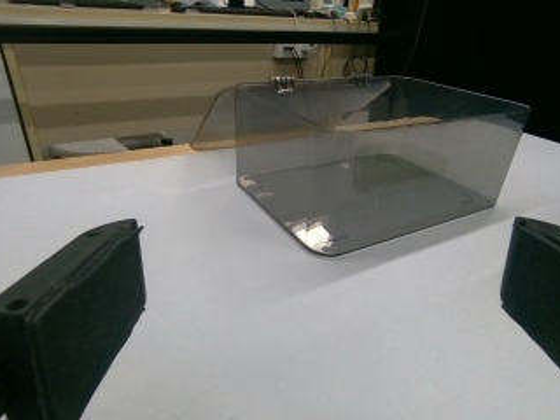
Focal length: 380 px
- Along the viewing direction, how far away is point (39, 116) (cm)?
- roughly 124.9 centimeters
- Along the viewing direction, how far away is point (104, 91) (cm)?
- roughly 131.2 centimeters
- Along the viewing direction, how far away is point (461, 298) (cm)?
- roughly 25.2 centimeters
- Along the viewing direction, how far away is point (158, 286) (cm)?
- roughly 25.0 centimeters
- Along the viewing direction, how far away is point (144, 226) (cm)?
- roughly 31.3 centimeters
